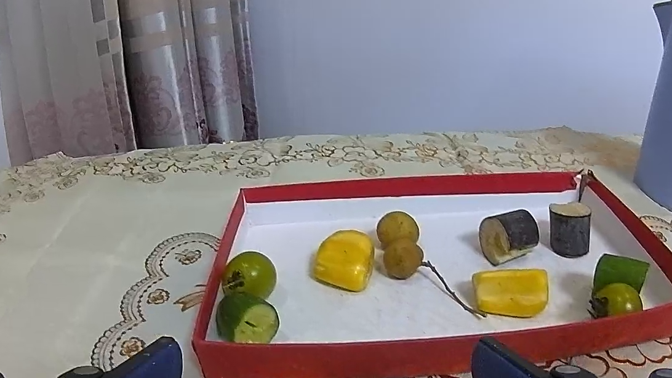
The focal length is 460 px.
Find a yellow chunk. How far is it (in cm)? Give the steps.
Pixel: (504, 292)
Edge pixels: (510, 269), (510, 316)
Apparent size = 316 - 269 = 47 px
Physical size ~ 2.9 cm
Distance from the camera = focal length * physical size / apparent size = 460 * 2.9 / 47 = 28.4 cm
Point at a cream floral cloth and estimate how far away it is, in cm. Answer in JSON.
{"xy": [60, 261], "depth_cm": 35.5}
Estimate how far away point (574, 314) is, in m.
0.271
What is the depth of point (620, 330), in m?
0.225
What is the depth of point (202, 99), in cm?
101.9
